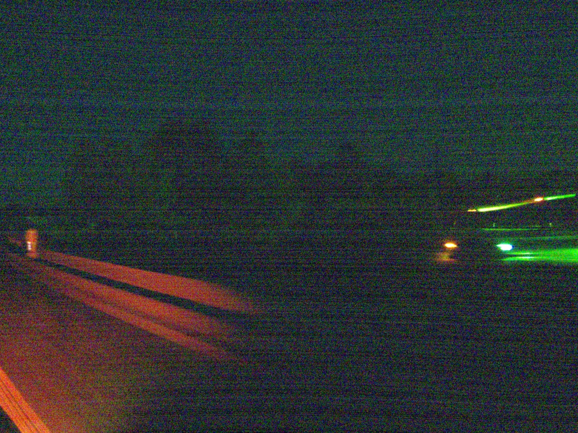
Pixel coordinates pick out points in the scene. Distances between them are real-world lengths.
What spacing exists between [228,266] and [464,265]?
17716 mm

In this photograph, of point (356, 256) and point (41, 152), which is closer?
point (41, 152)

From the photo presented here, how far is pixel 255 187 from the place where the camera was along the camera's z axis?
26.1m

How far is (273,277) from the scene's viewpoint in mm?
26208

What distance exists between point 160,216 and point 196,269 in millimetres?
9020

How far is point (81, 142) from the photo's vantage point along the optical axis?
17077 mm

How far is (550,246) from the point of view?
33733 mm

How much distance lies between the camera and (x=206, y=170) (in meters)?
31.3

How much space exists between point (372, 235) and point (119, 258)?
12.1 metres

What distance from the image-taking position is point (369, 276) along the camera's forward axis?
14.2 m

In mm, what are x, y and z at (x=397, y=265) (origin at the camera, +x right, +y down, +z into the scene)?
(4120, 1819, 14051)

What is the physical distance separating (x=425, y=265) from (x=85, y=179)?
15813 mm

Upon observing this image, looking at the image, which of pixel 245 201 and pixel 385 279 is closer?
pixel 385 279

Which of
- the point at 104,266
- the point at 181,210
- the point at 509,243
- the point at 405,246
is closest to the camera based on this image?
the point at 405,246

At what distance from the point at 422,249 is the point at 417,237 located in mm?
738

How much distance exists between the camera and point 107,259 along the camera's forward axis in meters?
17.0

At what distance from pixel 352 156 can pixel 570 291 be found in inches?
2609

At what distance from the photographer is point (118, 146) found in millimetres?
17087

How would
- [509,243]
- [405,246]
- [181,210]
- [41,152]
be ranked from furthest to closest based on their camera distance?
[509,243], [181,210], [405,246], [41,152]

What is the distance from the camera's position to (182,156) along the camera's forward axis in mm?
27381

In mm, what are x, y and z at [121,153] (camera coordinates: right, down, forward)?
(-7768, -2847, 16240)

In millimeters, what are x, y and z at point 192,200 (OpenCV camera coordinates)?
(-8964, -1426, 32813)

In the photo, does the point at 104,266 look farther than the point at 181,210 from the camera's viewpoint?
No
